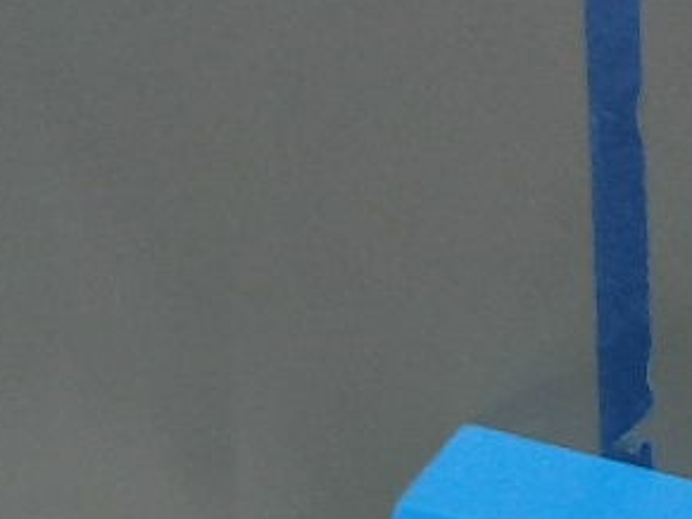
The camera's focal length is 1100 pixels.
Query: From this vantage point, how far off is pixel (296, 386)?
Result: 21.5 centimetres
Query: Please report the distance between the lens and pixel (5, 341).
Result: 23.1 centimetres
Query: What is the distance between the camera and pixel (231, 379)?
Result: 21.8 centimetres
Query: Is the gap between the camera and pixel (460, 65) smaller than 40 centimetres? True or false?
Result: true
